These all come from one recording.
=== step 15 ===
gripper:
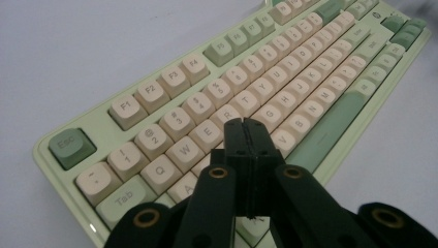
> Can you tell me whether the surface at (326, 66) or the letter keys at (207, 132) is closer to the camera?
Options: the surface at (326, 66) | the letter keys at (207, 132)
the letter keys at (207, 132)
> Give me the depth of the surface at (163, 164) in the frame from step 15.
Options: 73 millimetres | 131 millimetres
131 millimetres
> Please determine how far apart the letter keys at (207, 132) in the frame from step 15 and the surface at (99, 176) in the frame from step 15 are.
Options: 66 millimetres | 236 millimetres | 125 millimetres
66 millimetres
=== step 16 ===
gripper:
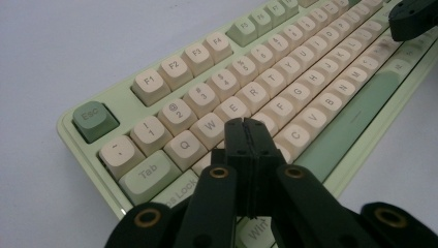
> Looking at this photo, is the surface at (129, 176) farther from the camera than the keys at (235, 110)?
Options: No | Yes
No
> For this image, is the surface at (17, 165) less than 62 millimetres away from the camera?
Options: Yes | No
No
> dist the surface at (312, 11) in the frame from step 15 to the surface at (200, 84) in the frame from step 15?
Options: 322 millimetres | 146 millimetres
146 millimetres
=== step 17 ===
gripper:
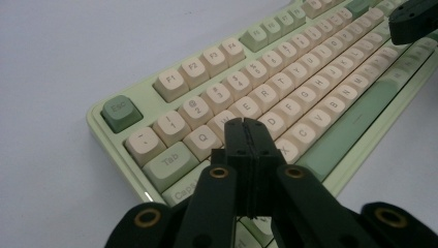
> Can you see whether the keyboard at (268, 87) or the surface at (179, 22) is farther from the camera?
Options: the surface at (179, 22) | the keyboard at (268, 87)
the surface at (179, 22)
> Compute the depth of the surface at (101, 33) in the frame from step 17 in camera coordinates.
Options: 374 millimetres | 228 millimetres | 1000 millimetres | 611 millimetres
228 millimetres
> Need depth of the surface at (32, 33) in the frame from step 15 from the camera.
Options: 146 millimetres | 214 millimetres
214 millimetres
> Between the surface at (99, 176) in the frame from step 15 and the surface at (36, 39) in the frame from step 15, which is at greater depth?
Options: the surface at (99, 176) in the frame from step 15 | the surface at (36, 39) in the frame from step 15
the surface at (36, 39) in the frame from step 15
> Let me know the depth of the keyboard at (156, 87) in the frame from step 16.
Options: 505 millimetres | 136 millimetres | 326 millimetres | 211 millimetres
136 millimetres
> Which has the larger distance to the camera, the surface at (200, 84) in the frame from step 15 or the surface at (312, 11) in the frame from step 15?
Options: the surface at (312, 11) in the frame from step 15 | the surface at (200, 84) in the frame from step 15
the surface at (312, 11) in the frame from step 15
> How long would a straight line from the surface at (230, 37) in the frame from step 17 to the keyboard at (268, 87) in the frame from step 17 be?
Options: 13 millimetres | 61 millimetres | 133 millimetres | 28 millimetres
61 millimetres
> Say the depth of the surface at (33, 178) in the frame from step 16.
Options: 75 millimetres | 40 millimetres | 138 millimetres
138 millimetres
